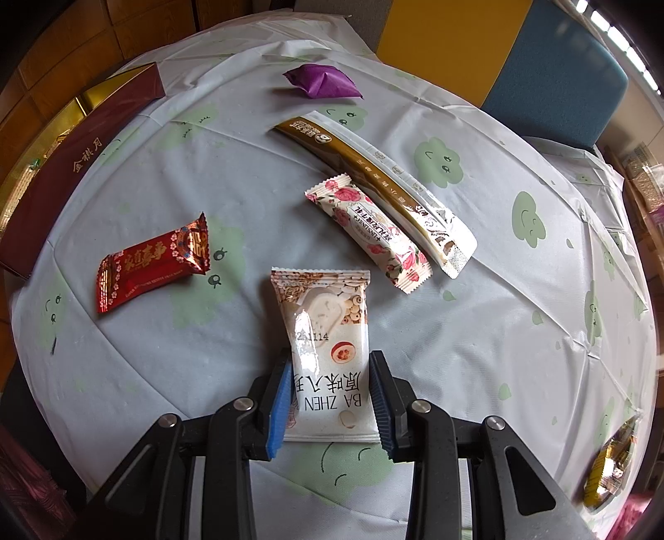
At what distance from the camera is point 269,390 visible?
0.083 meters

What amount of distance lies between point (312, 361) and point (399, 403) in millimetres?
44

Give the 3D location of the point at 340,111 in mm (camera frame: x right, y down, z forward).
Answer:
(9, -159, 186)

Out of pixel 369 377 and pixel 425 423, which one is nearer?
pixel 425 423

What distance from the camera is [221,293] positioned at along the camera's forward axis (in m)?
0.128

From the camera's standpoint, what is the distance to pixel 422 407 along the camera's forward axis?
73mm

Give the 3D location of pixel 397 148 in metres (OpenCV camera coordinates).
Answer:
(0.054, -0.113, 0.176)

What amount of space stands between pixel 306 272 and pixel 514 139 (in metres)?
0.315

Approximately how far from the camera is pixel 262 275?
0.134m

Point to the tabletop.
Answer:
(208,175)

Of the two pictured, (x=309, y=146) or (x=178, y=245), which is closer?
(x=178, y=245)

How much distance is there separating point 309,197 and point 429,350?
110 mm

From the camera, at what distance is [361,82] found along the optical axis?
8.13 inches

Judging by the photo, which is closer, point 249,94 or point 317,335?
point 317,335

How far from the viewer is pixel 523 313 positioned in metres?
0.143

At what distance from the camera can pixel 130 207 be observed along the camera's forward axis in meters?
0.137

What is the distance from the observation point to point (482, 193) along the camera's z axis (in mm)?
173

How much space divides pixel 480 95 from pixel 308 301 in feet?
2.748
